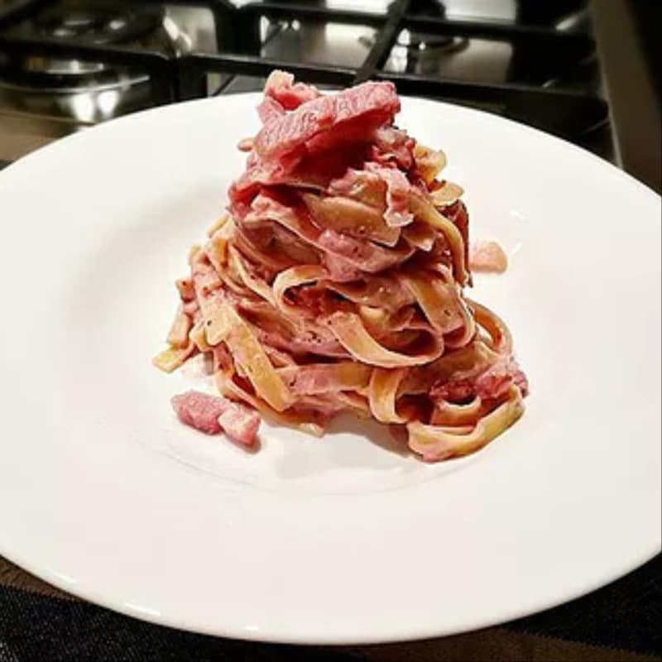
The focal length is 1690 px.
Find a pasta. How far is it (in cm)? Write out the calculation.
Location: (347, 280)
Endpoints: (261, 105), (446, 456)
Size in the image = √((446 − 261)² + (456 − 105)²) = 397 px
Physical size ≈ 13.0 cm
Distance from the camera = focal length × physical size / size in the image = 1690 × 13.0 / 397 = 55.3 cm
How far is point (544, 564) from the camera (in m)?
0.46
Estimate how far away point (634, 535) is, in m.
0.47
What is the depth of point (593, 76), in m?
0.73
